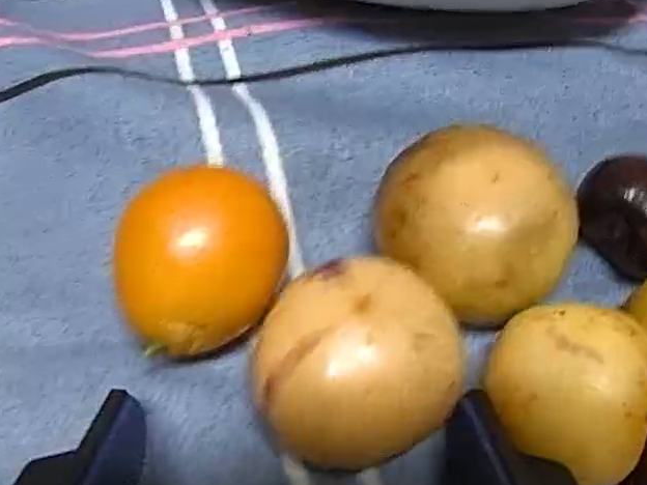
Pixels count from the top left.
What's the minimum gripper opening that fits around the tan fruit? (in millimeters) Around 39 mm, I'd say.
